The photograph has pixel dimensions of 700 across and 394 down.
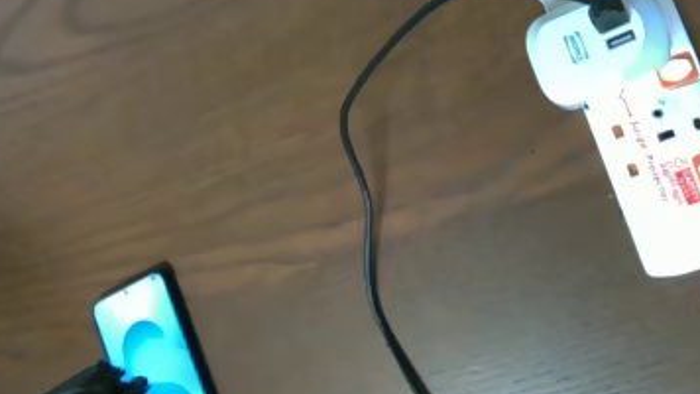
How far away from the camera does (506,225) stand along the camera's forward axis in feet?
1.261

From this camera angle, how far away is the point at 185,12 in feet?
1.591

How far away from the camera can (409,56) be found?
0.410m

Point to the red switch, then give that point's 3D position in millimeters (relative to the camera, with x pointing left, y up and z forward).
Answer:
(677, 71), at (-175, 66, 319)

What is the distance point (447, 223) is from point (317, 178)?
96 millimetres

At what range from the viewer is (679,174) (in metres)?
0.319

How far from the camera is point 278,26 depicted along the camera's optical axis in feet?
1.483

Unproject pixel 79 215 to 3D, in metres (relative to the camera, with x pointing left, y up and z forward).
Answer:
(0.209, -0.014, 0.527)

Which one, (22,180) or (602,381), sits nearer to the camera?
(602,381)

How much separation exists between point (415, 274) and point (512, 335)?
0.071 metres

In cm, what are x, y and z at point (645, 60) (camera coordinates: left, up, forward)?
(-14.7, 6.8, 29.9)

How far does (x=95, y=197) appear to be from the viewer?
1.708ft

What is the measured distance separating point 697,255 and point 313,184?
24.3 cm

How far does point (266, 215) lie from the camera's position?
0.456m

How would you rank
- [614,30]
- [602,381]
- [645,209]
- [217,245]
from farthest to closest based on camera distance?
1. [217,245]
2. [602,381]
3. [645,209]
4. [614,30]

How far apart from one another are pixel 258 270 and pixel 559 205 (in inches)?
8.34

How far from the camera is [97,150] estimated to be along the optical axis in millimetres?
520

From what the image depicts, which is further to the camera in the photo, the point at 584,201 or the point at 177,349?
the point at 177,349
